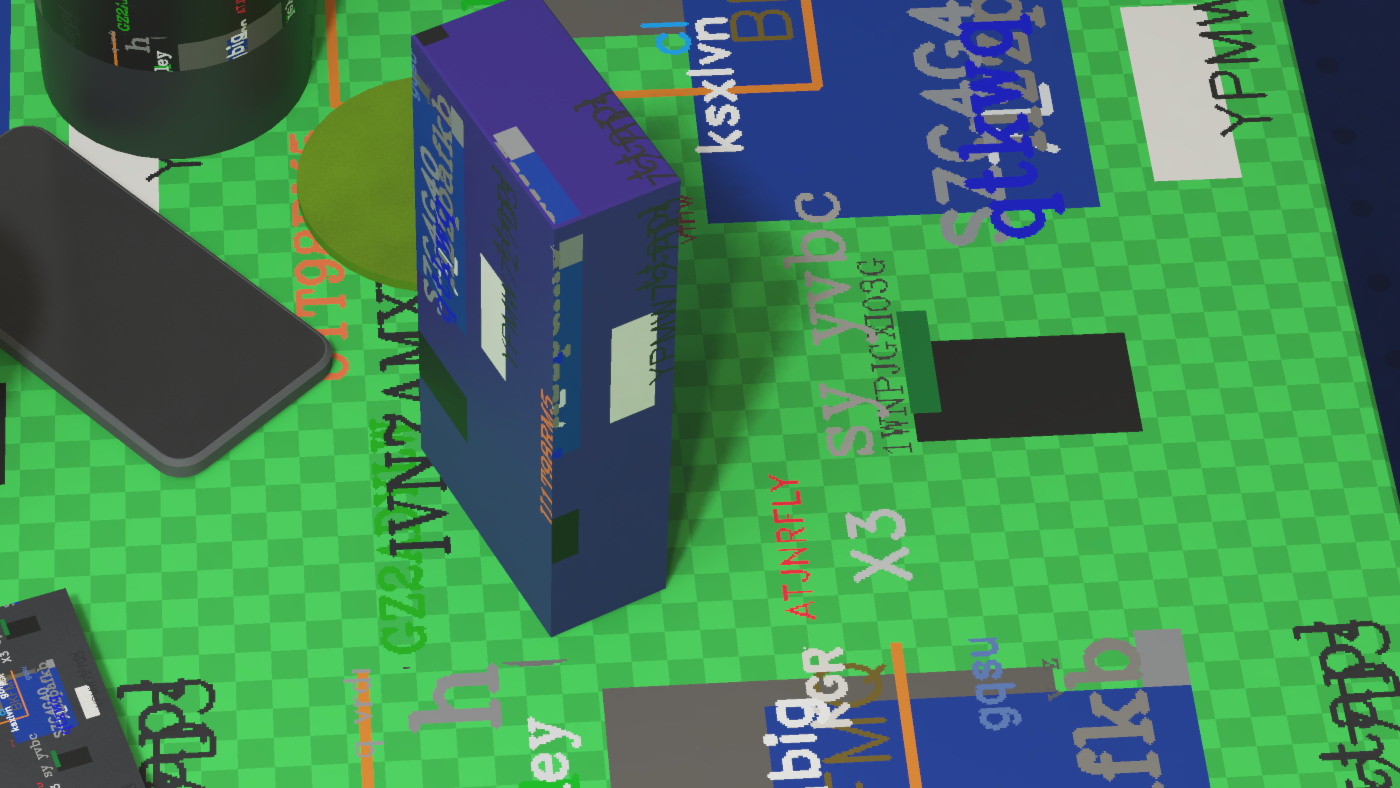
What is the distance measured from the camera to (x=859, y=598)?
1.42m

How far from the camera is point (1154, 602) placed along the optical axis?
1.42m

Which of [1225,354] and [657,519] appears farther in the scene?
[1225,354]

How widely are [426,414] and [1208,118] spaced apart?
292 mm

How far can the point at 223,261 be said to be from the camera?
1493mm

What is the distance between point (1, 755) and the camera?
1.36 metres

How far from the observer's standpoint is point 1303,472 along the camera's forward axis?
4.786 feet

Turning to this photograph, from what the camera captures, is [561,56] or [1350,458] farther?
[1350,458]

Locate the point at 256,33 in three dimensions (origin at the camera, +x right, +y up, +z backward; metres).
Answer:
(-0.140, 0.114, -1.504)

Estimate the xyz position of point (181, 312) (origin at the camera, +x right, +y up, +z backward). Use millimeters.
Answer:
(-160, 25, -1477)

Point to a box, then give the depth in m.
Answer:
[544, 309], 1.304 m

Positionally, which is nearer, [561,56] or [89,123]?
[561,56]

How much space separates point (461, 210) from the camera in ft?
4.38

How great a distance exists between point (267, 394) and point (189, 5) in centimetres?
12.6

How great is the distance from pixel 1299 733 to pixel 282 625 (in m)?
0.30

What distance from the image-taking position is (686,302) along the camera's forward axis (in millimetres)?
1497

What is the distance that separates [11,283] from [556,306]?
0.26 m

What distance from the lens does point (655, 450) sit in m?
1.37
